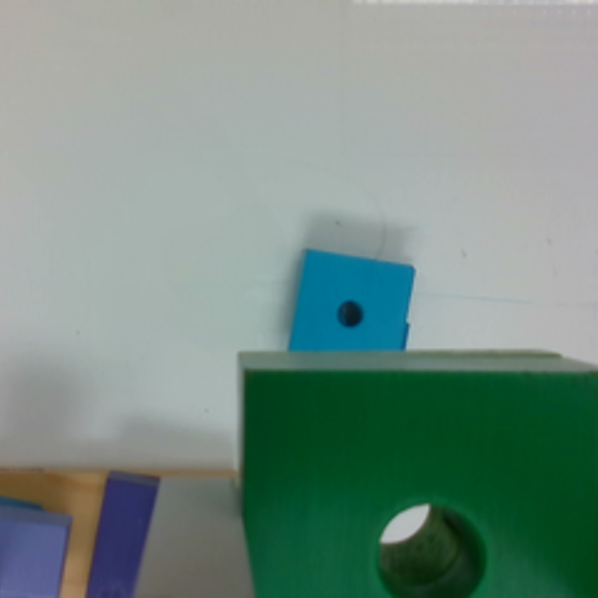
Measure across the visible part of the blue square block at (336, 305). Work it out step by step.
True size: about 6.7 cm
Edges: (297, 299), (405, 317)
Size in the image = sqrt((405 - 297)^2 + (317 - 299)^2) = 109 px
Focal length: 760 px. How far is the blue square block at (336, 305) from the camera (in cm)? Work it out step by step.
Distance = focal length * true size / size in the image = 760 * 6.7 / 109 = 46.7 cm
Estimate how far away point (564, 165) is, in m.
0.49
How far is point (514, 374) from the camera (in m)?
0.10
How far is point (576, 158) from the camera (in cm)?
49.5
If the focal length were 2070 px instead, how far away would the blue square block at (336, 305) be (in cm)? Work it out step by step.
Distance = focal length * true size / size in the image = 2070 * 6.7 / 109 = 127.2 cm
